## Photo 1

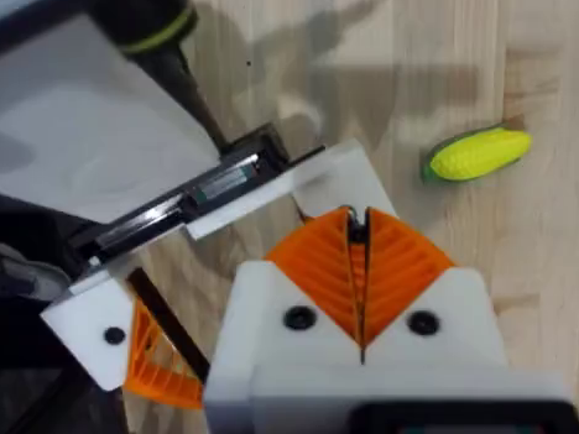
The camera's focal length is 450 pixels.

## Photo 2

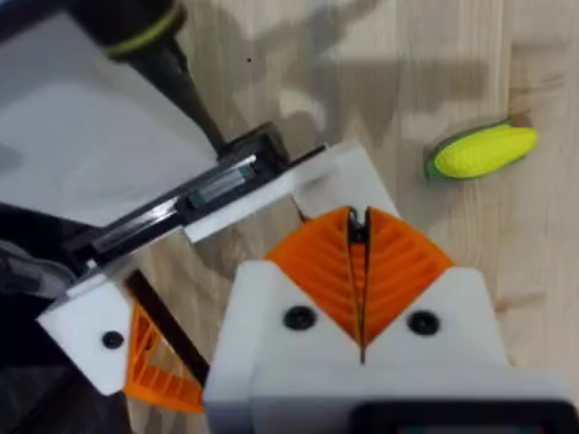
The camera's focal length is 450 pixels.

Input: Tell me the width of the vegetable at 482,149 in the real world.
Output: About 3.6 cm.
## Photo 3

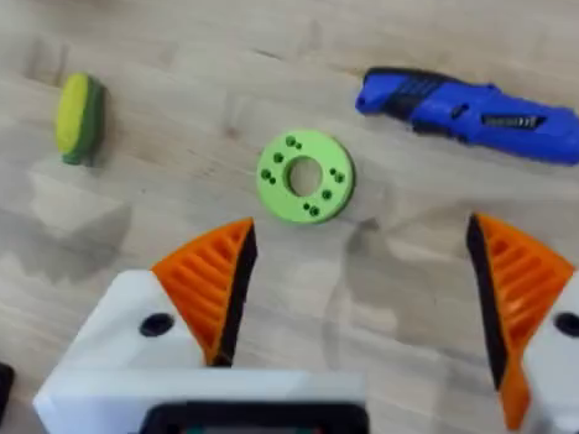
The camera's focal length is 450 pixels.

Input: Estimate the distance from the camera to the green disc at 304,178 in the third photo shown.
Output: Close to 42.9 cm.
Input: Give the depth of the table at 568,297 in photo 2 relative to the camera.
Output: Roughly 41.7 cm.
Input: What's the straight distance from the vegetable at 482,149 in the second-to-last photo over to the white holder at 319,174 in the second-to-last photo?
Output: About 19.3 cm.
